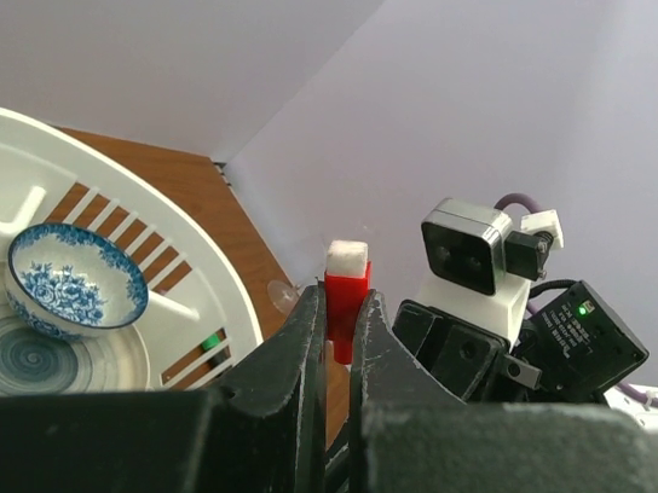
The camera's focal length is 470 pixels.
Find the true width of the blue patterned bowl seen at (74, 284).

That'd be about 118 mm.

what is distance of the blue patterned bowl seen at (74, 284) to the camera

445 mm, roughly.

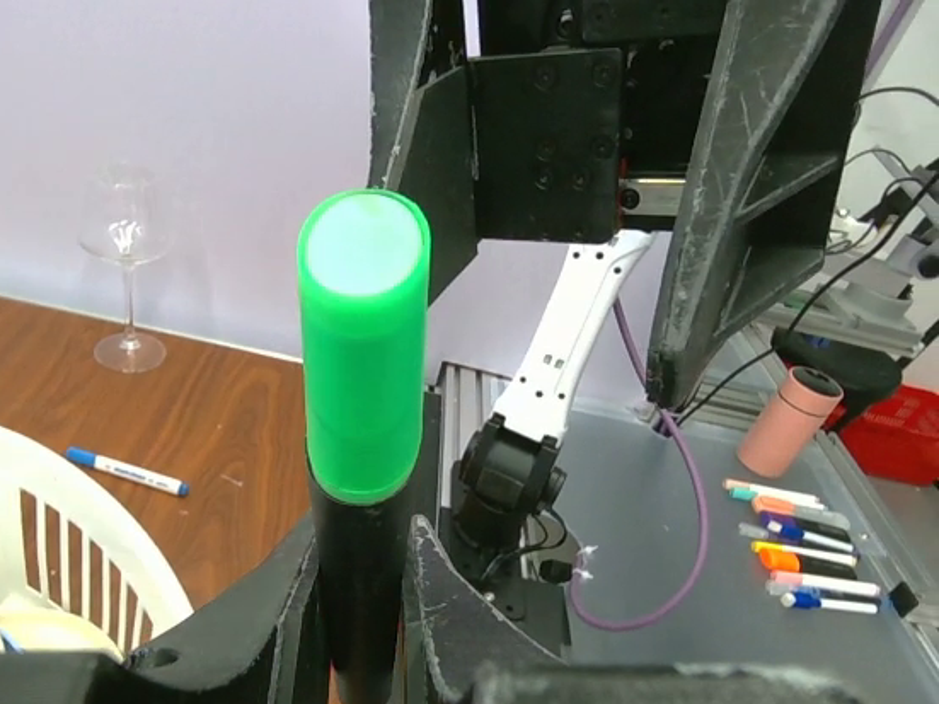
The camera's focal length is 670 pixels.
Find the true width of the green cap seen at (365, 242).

That'd be about 14 mm.

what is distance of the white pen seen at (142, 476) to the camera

635 mm, roughly.

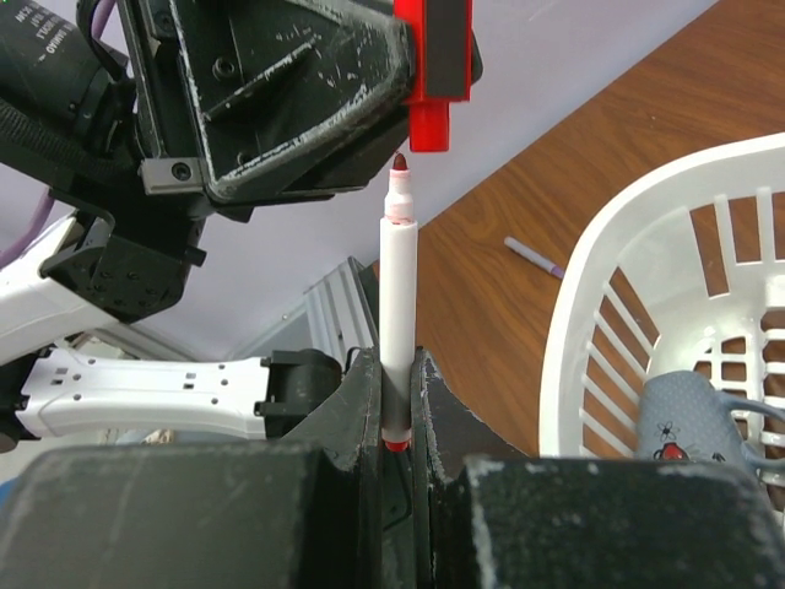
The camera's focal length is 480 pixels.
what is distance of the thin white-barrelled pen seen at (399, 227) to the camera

110 mm, roughly.

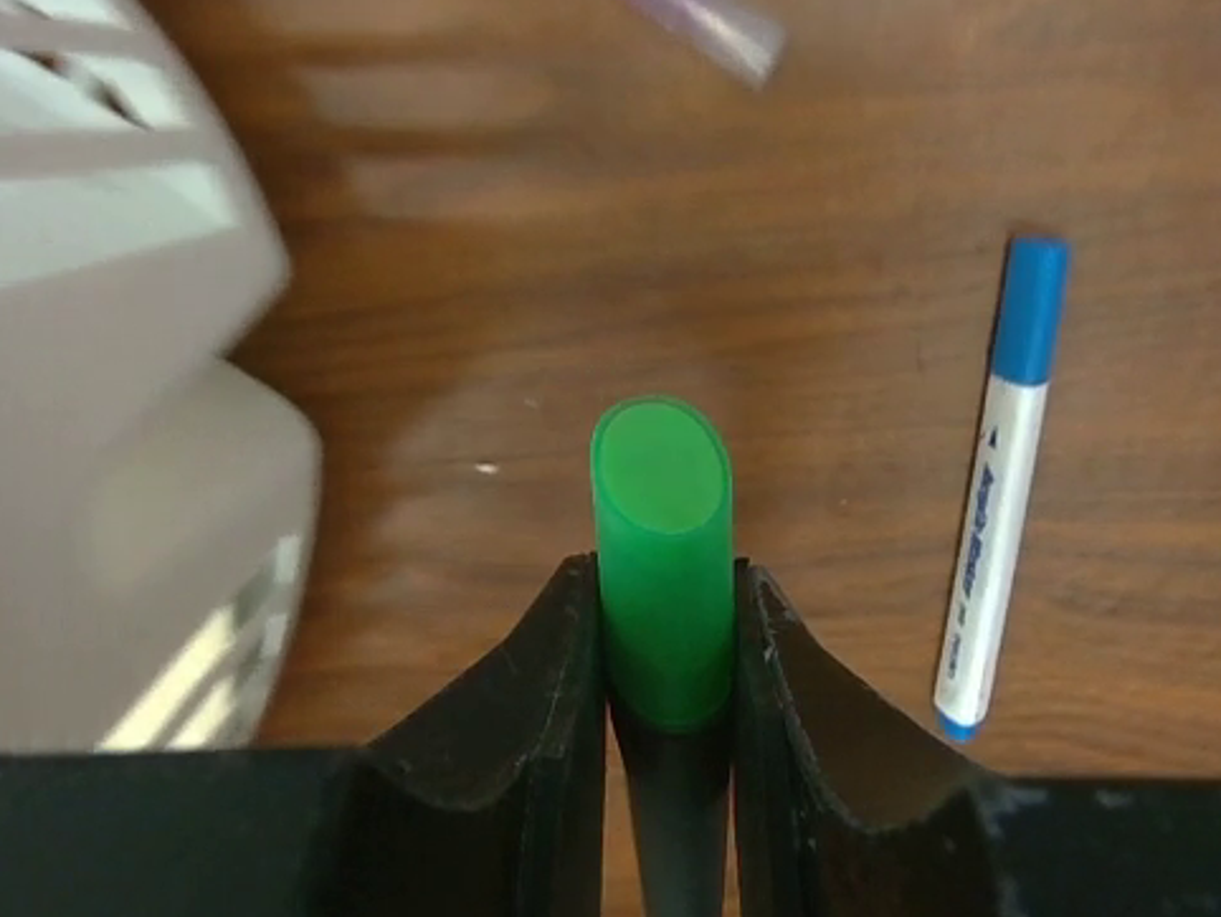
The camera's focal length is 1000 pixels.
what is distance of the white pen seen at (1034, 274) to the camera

209 mm, roughly.

